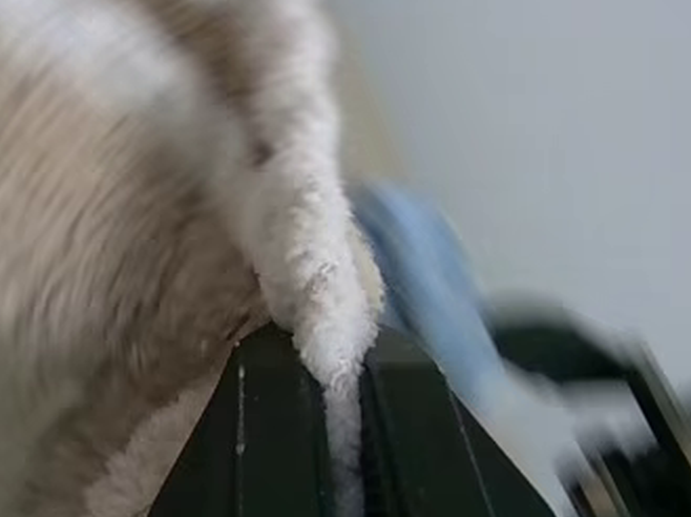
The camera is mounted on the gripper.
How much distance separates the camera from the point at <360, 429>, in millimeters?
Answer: roughly 77 mm
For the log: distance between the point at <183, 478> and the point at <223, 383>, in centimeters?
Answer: roughly 1 cm
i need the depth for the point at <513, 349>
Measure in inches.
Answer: roughly 11 in
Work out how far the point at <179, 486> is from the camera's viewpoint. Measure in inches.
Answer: roughly 3 in
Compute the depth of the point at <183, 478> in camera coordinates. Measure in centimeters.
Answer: roughly 7 cm
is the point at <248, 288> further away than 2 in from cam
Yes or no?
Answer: yes
